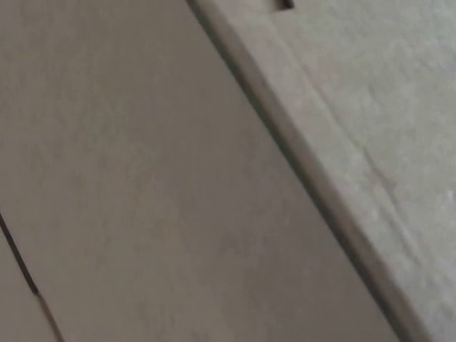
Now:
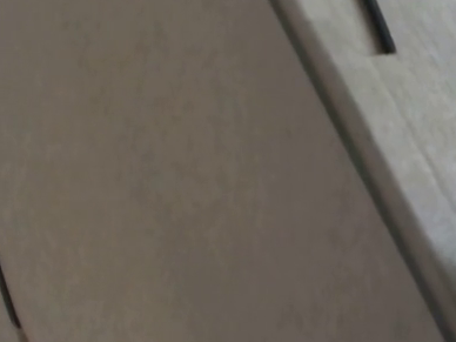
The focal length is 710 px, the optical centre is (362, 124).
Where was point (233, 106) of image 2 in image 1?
[196, 127]
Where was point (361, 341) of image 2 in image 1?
[310, 317]
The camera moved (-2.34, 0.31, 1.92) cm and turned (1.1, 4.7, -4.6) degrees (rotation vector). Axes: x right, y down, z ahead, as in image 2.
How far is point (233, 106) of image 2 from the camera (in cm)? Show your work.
Match in image 1: (196, 127)
Lens distortion: small
With the camera's turn undone = (196, 127) rotated by (-1.1, -4.7, 4.6) degrees = (133, 125)
Parallax in x = 133 − 233 = -100 px
Pixels from centre = 133 − 362 = -229 px
Depth = (focal length × move right − pixels from centre × move ahead) / parallax = (710 × (-2.34) − (-229) × 1.92) / (-100) = (-1661.4 − (-439.68)) / (-100) = -1221.72 / (-100) = 12.2 cm
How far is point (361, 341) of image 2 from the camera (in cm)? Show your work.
Match in image 1: (310, 317)
Lens distortion: small
With the camera's turn undone = (310, 317) rotated by (-1.1, -4.7, 4.6) degrees = (234, 327)
Parallax in x = 234 − 361 = -127 px
Pixels from centre = 234 − 362 = -128 px
Depth = (focal length × move right − pixels from centre × move ahead) / parallax = (710 × (-2.34) − (-128) × 1.92) / (-127) = (-1661.4 − (-245.76)) / (-127) = -1415.64 / (-127) = 11.1 cm
